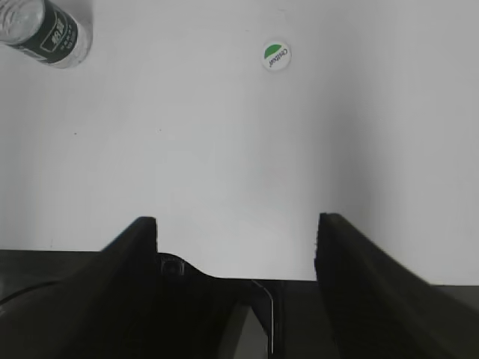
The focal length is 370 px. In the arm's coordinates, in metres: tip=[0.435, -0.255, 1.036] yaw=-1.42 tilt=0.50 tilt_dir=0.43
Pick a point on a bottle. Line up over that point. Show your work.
Bottle: at (35, 28)
Going straight down, the gripper lands at: (270, 202)
Error right in the image ≈ -0.206 m
Error up in the image ≈ 0.161 m
Image right, in the arm's axes = (cos(yaw), sin(yaw)) = (cos(-1.42), sin(-1.42)) = (0.150, -0.989)
Image up, in the arm's axes = (-sin(yaw), cos(yaw)) = (0.989, 0.150)
Move = error right * image right + error up * image up = -0.206 * (0.150, -0.989) + 0.161 * (0.989, 0.150) = (0.128, 0.228) m
Goal = tip + move = (0.435, -0.255) + (0.128, 0.228) = (0.563, -0.027) m
Distance to move = sqrt(0.128^2 + 0.228^2) = 0.261 m
Lined up before moving (within 0.02 m)? 0.261 >= 0.02, so no
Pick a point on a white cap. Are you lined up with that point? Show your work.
White cap: at (277, 51)
Going straight down, the gripper lands at: (270, 202)
Error right in the image ≈ 0.010 m
Error up in the image ≈ 0.157 m
Image right, in the arm's axes = (cos(yaw), sin(yaw)) = (cos(-1.42), sin(-1.42)) = (0.150, -0.989)
Image up, in the arm's axes = (-sin(yaw), cos(yaw)) = (0.989, 0.150)
Move = error right * image right + error up * image up = 0.010 * (0.150, -0.989) + 0.157 * (0.989, 0.150) = (0.157, 0.014) m
Goal = tip + move = (0.435, -0.255) + (0.157, 0.014) = (0.592, -0.241) m
Distance to move = sqrt(0.157^2 + 0.014^2) = 0.158 m
Lined up (within 0.02 m)? 0.158 >= 0.02, so no
